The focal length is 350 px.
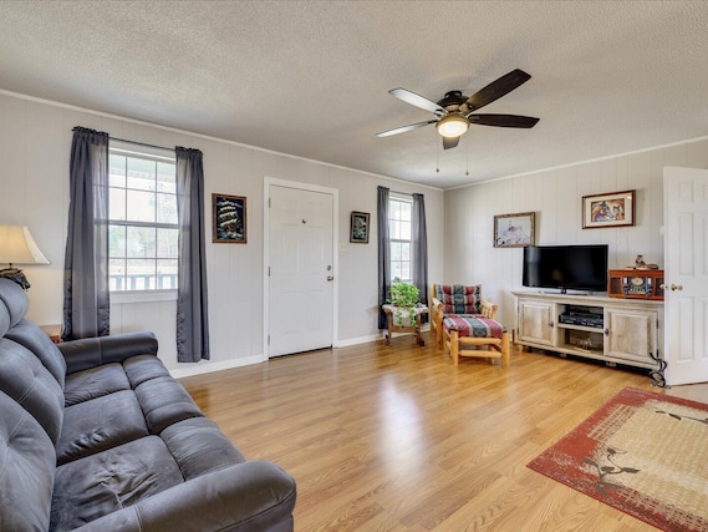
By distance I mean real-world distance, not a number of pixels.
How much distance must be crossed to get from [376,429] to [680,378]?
9.86ft

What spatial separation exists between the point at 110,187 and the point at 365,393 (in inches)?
115

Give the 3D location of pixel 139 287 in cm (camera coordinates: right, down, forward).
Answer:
(-202, 20, 324)

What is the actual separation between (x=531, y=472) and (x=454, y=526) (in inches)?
25.8

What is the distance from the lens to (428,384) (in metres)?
3.27

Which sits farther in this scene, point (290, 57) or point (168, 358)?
point (168, 358)

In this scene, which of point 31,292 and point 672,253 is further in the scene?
point 672,253

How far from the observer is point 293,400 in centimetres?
287

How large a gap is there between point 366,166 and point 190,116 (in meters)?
2.24

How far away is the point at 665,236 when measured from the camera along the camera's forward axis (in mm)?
3252

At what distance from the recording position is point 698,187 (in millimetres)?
3309

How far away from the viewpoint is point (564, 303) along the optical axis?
13.7 feet

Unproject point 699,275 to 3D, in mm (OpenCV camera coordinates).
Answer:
(3233, 94, 3305)

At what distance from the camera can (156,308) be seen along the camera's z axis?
3291mm

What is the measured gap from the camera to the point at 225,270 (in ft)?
12.1

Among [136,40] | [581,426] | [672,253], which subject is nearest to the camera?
[136,40]

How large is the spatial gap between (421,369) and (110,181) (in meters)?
3.51

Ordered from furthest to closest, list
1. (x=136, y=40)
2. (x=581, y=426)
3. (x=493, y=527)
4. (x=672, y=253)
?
(x=672, y=253), (x=581, y=426), (x=136, y=40), (x=493, y=527)

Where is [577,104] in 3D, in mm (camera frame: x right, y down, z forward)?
(1792, -1295, 2814)

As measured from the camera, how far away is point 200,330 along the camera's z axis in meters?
3.39

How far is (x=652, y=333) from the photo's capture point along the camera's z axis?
353cm

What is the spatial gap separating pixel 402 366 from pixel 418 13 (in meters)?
3.15

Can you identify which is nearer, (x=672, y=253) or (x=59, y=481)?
(x=59, y=481)
